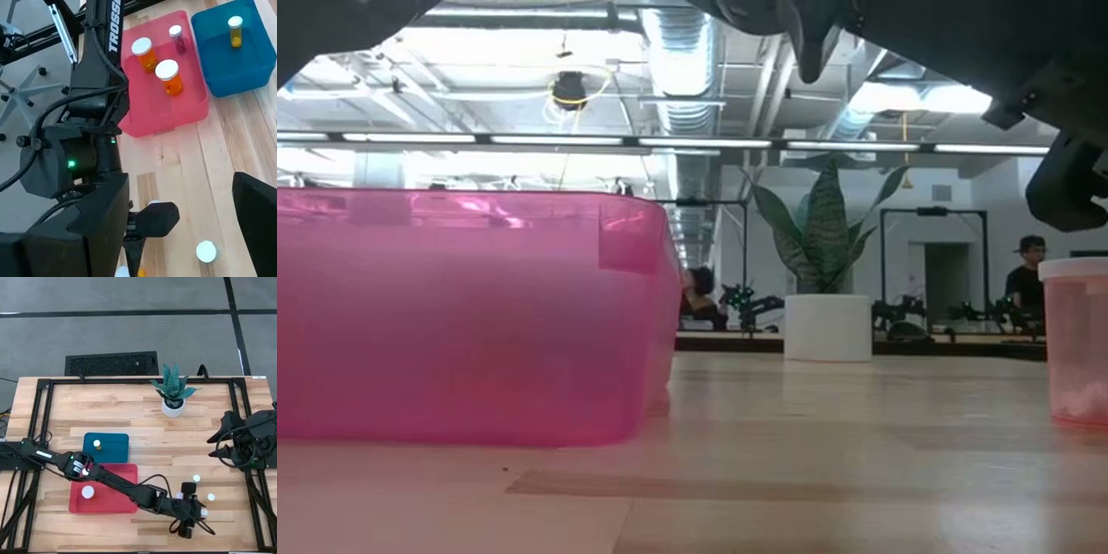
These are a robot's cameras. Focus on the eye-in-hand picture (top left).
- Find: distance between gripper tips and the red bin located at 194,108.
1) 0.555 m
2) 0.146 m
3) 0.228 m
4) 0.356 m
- 4) 0.356 m
